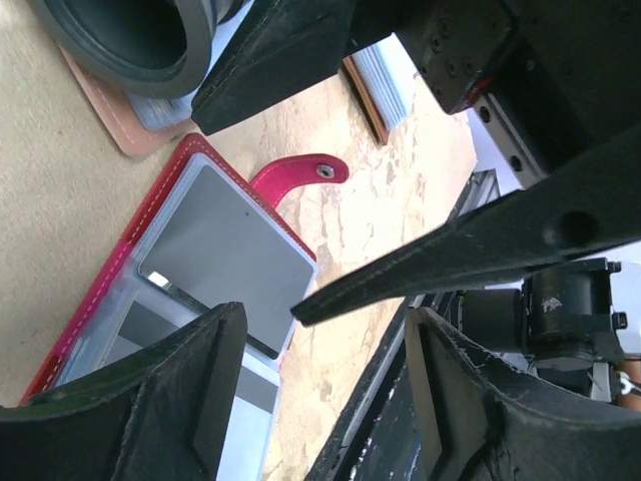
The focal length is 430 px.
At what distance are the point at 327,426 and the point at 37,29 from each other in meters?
0.235

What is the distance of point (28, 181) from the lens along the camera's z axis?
0.141m

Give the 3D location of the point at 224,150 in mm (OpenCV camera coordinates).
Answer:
(-46, -43, 211)

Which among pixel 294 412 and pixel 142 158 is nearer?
pixel 142 158

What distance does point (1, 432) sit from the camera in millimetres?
46

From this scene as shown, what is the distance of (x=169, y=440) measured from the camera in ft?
0.289

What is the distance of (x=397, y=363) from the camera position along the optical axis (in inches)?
13.40

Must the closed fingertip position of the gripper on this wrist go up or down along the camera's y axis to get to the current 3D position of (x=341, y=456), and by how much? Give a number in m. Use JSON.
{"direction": "down", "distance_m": 0.111}

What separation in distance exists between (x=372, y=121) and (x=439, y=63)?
0.199 metres

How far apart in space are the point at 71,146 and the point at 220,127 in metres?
0.053

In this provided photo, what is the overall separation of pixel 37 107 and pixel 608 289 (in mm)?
380

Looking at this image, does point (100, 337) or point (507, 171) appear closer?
point (100, 337)

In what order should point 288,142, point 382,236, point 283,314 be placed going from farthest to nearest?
1. point 382,236
2. point 288,142
3. point 283,314

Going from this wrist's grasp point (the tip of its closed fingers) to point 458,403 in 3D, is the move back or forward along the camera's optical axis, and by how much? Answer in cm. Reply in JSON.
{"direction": "back", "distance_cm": 6.3}

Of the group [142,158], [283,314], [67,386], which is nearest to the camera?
[67,386]

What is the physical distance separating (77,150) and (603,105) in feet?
0.527

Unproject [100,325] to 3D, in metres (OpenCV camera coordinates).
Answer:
(-0.072, 0.028, 0.146)

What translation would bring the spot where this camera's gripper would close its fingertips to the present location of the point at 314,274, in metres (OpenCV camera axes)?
(-0.004, -0.007, 0.092)

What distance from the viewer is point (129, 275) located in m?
0.156

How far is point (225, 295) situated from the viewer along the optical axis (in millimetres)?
190

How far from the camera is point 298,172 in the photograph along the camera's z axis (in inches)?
8.88

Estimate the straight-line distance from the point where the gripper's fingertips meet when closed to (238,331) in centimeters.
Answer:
2.9

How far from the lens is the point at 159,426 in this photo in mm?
83

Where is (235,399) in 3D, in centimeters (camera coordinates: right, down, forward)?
(-3.5, 6.7, 18.3)

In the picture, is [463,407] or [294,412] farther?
[294,412]

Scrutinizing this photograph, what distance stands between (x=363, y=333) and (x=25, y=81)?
233mm

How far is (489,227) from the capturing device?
93 mm
